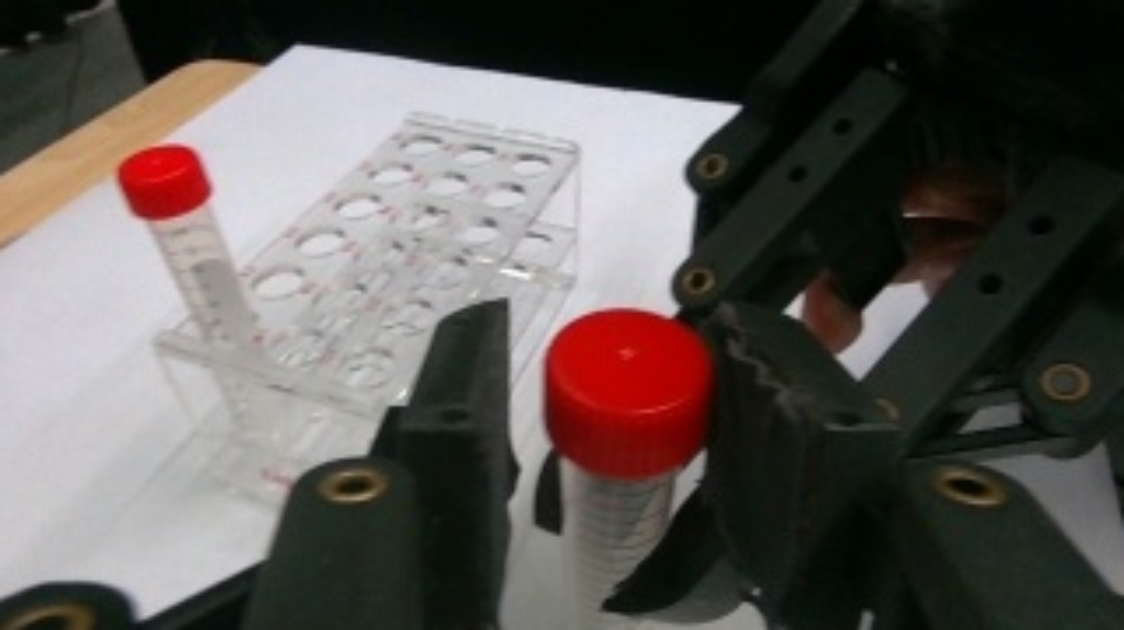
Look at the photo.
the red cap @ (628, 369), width 1.9 cm
